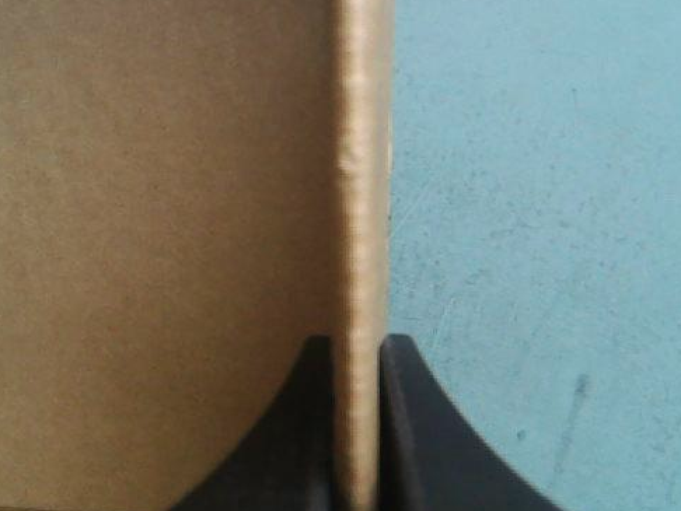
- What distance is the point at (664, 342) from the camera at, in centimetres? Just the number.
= 33.8
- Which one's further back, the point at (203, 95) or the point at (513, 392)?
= point at (513, 392)
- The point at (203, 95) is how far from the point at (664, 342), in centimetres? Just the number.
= 27.5
